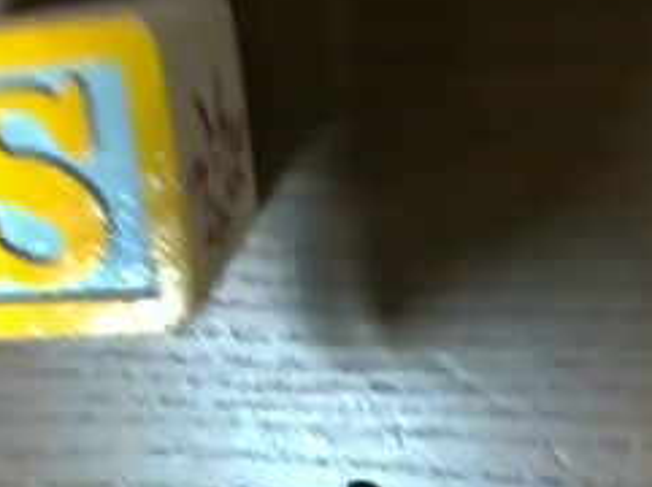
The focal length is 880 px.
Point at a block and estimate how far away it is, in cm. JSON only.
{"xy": [58, 123], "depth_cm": 7.8}
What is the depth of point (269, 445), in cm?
12.3
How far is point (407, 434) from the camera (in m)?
0.119
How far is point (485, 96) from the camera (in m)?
0.102
